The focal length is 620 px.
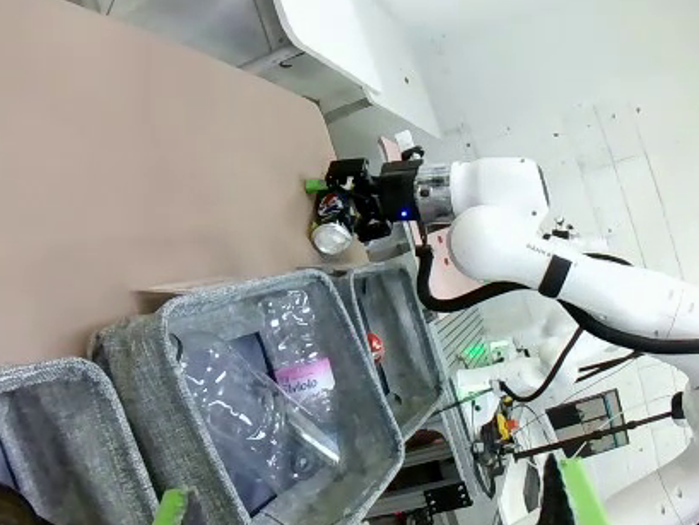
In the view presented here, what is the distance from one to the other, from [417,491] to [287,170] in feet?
4.974

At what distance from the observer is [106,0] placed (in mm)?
1829

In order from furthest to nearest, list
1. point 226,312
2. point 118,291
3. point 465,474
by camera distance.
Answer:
point 465,474, point 226,312, point 118,291

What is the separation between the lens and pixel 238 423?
563 millimetres

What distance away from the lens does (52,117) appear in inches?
18.24

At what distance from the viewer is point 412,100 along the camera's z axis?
250.2 centimetres

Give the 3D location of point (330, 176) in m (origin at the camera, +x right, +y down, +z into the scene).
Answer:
(-0.027, -0.126, 0.908)

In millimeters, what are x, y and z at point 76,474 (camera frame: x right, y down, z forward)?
(-167, 126, 336)

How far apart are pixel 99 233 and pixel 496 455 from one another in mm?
1979

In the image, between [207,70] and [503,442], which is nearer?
[207,70]

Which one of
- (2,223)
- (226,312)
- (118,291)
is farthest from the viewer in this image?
(226,312)

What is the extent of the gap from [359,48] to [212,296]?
127.6cm

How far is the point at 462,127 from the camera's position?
3.582 metres

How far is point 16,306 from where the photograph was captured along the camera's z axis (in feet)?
1.236

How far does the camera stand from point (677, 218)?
10.490 feet

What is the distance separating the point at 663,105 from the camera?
3.167m

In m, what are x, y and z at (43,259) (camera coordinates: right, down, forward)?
(-0.222, -0.006, 0.415)

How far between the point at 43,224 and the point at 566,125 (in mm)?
3391

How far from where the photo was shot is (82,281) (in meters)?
0.447

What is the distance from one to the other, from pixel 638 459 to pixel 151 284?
11.767ft

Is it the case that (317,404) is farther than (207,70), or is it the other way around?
(207,70)

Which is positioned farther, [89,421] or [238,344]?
[238,344]

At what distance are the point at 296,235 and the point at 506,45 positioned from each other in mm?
3053
